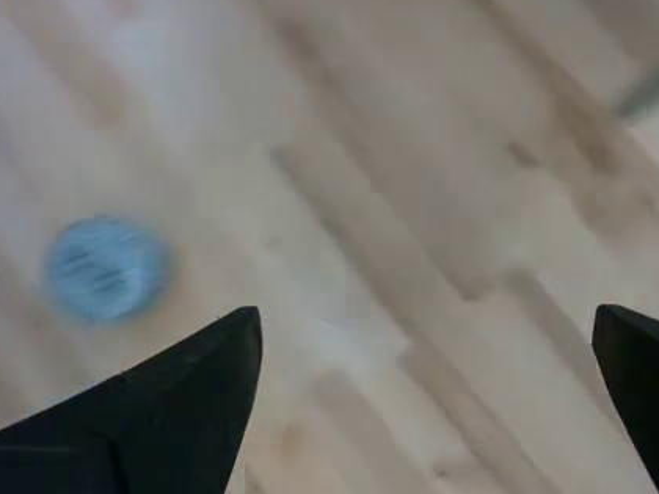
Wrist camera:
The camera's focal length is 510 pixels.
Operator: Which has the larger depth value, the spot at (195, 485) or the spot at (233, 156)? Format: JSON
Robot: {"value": "spot at (233, 156)"}
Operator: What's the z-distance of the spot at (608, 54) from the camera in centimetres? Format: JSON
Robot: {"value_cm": 30.0}
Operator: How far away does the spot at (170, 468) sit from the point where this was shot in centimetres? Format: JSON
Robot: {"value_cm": 7.3}
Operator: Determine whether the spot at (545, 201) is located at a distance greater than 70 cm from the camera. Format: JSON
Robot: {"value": false}
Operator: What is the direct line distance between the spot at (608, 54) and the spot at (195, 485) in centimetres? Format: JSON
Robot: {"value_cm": 33.4}
